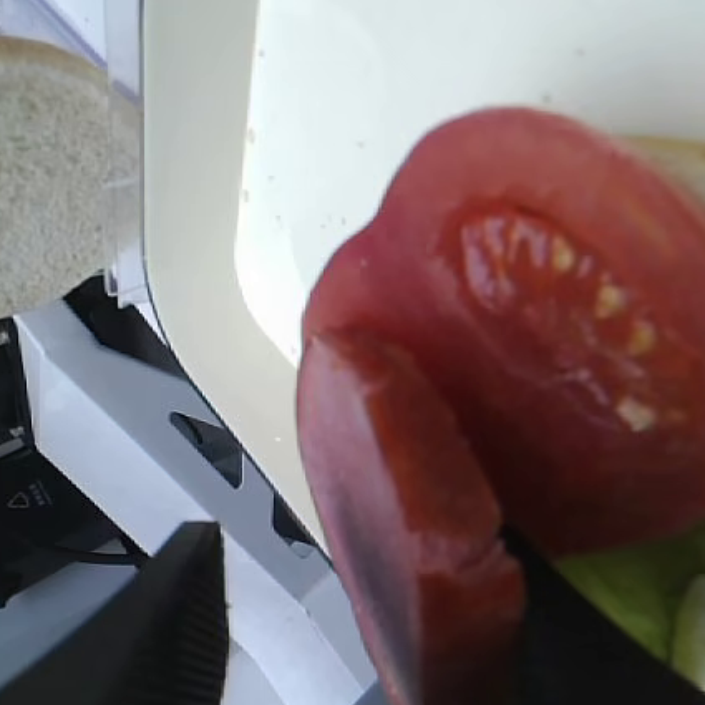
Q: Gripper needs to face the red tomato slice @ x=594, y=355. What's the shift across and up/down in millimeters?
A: 31 millimetres to the right / 38 millimetres up.
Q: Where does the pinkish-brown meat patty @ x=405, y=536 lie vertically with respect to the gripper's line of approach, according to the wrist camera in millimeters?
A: 23 millimetres up.
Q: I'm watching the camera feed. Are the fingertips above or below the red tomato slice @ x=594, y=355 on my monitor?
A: Below.
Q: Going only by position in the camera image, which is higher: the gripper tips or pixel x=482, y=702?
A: The gripper tips.
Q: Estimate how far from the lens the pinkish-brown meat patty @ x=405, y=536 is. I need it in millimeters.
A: 90 millimetres.
